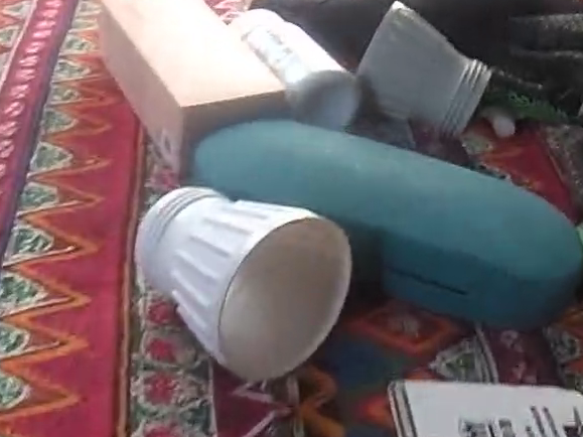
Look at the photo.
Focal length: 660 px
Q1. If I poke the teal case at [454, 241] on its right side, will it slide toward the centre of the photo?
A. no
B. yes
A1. B

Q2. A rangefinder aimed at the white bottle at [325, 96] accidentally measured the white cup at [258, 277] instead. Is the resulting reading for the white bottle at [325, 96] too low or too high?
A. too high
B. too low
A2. B

